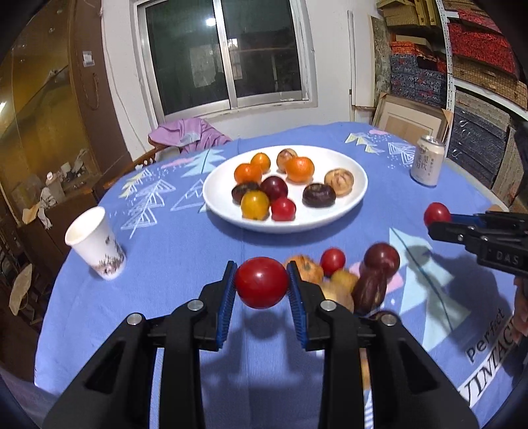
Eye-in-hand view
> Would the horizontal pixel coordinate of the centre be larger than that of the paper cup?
yes
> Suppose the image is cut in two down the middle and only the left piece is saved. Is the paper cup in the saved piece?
yes
